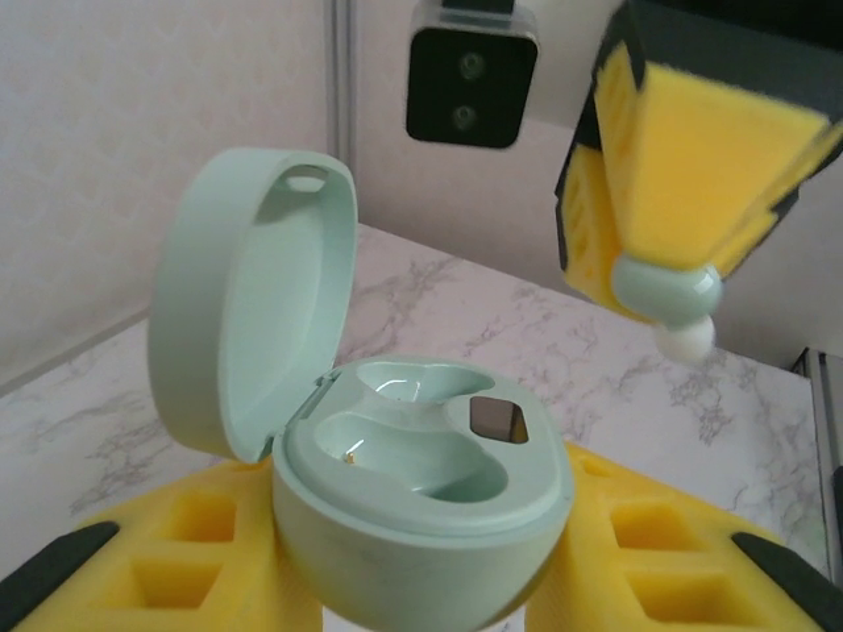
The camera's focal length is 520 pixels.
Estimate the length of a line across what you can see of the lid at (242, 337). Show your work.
Physical size ≈ 3.7 cm
Opposite edges: (219, 455), (280, 150)
Apparent size = sqrt((280 - 219)^2 + (455 - 150)^2) = 311 px
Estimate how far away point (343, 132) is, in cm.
82.7
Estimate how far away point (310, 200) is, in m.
0.086
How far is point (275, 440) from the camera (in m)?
0.067
